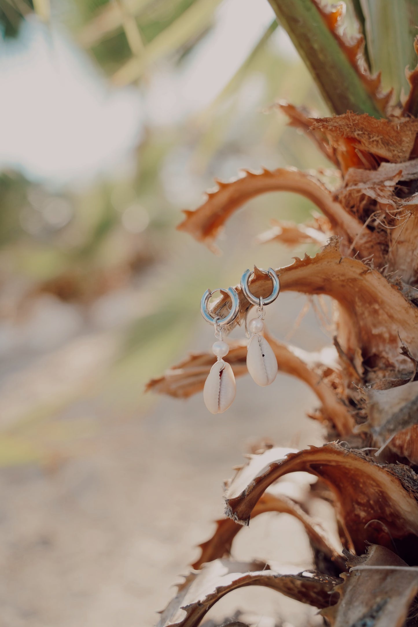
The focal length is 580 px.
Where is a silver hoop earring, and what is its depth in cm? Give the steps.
Location: (220, 348)
Endpoints: (219, 412), (220, 288)
Apparent span = sqrt((220 - 219)^2 + (412 - 288)^2) = 124 px
Actual span: about 4.2 cm
Depth = focal length * actual span / apparent span = 580 * 4.2 / 124 = 19.6 cm
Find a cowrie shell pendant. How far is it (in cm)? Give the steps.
Location: (261, 361)
Endpoints: (255, 334), (266, 385)
Apparent span = sqrt((266 - 255)^2 + (385 - 334)^2) = 52 px
Actual span: about 1.8 cm
Depth = focal length * actual span / apparent span = 580 * 1.8 / 52 = 20.1 cm
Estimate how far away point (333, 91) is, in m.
0.220
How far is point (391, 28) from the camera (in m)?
0.238
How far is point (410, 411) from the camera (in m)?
0.157
